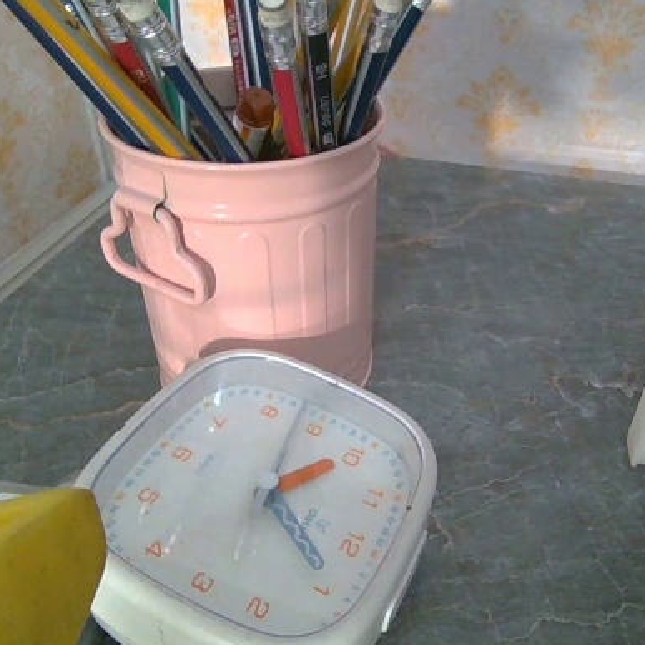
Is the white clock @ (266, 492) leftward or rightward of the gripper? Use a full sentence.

To grasp the white clock @ (266, 492), the jaws have to slide left.

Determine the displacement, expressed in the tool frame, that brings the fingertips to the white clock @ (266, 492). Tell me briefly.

It's 4.2 cm left, 6.4 cm down and 7.1 cm forward.

